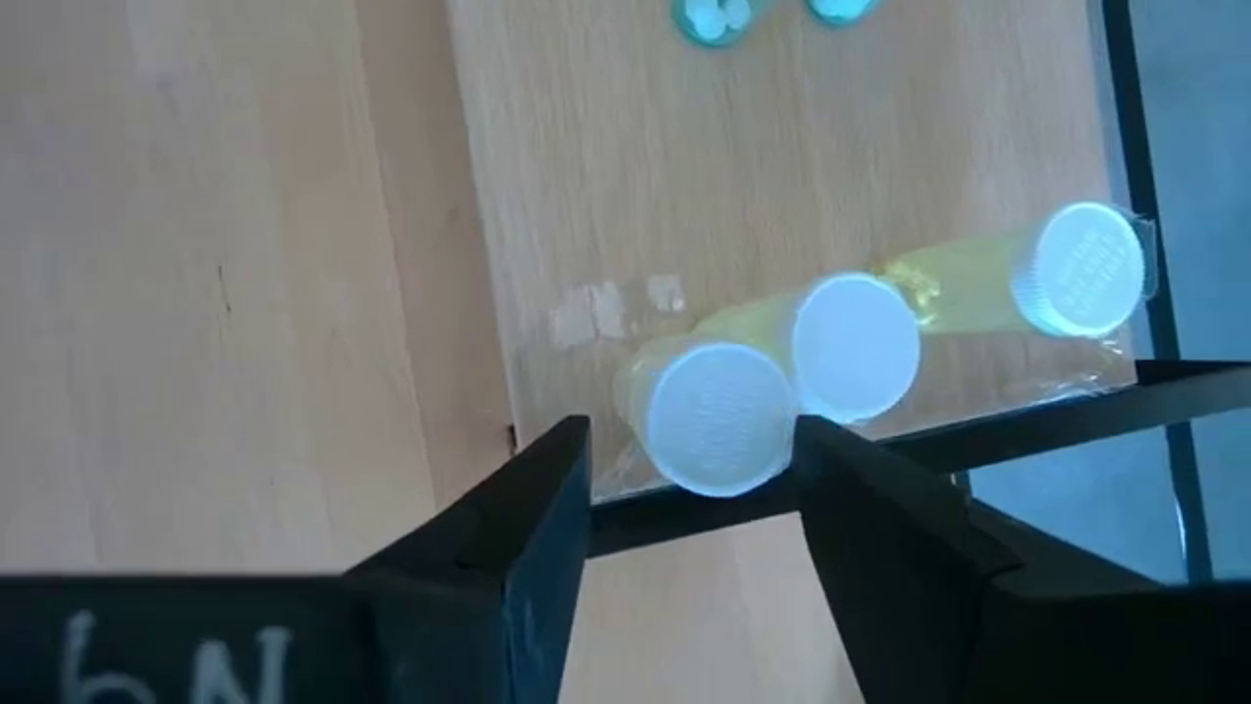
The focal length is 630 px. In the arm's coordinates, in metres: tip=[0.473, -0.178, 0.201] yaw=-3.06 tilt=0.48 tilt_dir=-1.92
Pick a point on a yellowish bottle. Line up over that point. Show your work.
Yellowish bottle: pixel (718, 415)
Spot straight below the gripper: (685, 457)
Error right in the image ~ 0.006 m
Error up in the image ~ 0.008 m
Image right, in the arm's axes = (cos(yaw), sin(yaw)) = (cos(-3.06), sin(-3.06)) = (-0.997, -0.082)
Image up, in the arm's axes = (-sin(yaw), cos(yaw)) = (0.082, -0.997)
Move = error right * image right + error up * image up = 0.006 * (-0.997, -0.082) + 0.008 * (0.082, -0.997) = (-0.005, -0.008) m
Goal = tip + move = (0.473, -0.178) + (-0.005, -0.008) = (0.468, -0.186) m
Distance to move = sqrt((-0.005)**2 + (-0.008)**2) = 0.009 m
Lined up before the move (within 0.02 m)? 0.009 < 0.02, so yes
